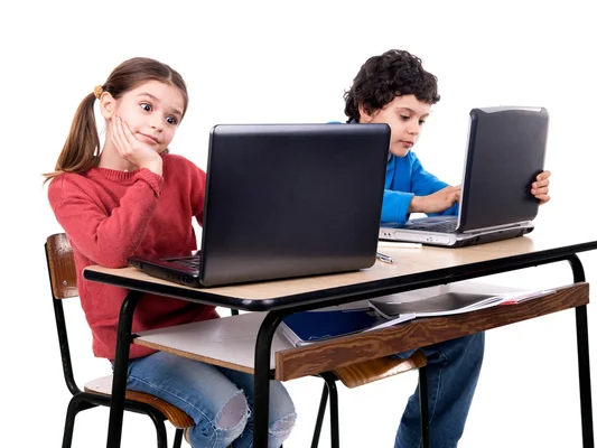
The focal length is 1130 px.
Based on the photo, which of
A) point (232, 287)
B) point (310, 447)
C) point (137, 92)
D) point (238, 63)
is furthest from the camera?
point (238, 63)

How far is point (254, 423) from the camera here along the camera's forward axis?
2118 millimetres

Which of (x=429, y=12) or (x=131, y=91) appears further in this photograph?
(x=429, y=12)

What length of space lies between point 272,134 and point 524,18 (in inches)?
98.3

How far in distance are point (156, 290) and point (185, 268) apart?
0.07m

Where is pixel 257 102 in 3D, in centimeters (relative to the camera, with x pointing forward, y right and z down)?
(420, -15, -45)

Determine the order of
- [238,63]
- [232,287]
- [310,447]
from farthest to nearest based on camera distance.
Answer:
[238,63] > [310,447] > [232,287]

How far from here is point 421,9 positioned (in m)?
4.34

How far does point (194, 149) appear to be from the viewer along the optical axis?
398 centimetres

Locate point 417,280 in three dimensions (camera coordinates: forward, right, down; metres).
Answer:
(2.32, 0.24, 0.12)

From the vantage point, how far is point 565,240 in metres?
2.80

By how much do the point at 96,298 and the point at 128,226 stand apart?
0.31m

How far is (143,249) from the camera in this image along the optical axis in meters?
2.61

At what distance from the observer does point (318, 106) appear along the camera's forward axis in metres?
4.24

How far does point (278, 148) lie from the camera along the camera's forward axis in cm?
213

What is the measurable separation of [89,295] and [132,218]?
0.33 meters

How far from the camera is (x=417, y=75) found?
3.07 meters

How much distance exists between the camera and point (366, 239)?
2.32 meters

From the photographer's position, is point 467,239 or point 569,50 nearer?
point 467,239

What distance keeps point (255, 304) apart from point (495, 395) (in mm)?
2292

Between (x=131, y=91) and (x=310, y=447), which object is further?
(x=310, y=447)

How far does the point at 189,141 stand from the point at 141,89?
140 cm

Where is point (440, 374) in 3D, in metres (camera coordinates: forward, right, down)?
(3.10, 0.39, 0.41)
